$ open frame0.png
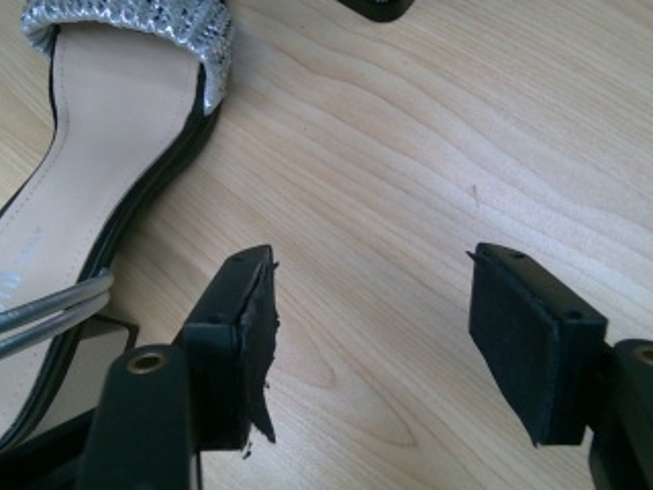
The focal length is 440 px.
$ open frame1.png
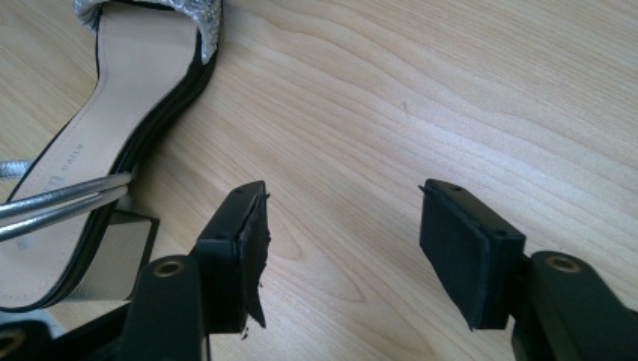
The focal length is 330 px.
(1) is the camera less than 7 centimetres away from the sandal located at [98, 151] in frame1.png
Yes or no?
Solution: No.
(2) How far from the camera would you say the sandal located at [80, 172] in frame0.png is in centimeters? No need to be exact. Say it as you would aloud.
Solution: Eighteen centimetres.
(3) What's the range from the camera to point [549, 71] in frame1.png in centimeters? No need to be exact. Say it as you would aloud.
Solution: Eighteen centimetres.
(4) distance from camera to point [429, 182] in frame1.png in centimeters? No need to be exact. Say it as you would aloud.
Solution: Ten centimetres.
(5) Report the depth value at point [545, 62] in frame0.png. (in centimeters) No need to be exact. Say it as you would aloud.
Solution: Twenty centimetres.
